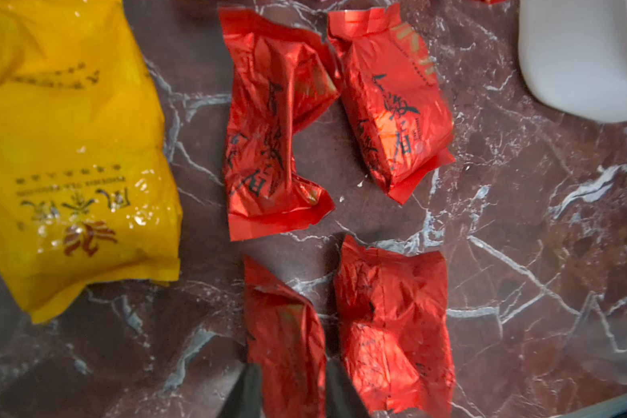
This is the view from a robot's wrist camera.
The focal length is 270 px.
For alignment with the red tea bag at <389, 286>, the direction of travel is right.
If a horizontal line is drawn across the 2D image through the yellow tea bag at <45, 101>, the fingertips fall below it.
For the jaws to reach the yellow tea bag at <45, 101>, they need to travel 8 centimeters to the left, 8 centimeters up and 3 centimeters forward.
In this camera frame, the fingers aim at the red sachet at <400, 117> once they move up.
